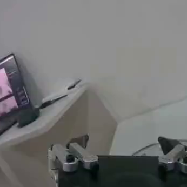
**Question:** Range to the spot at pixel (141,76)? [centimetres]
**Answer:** 68.4

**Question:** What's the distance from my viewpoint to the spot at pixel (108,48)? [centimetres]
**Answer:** 68.5

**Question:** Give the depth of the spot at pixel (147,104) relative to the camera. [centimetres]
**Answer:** 71.6

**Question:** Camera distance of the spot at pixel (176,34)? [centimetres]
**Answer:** 59.4

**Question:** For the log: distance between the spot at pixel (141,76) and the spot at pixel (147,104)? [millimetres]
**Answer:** 117

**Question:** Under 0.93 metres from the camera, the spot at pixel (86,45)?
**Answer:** Yes

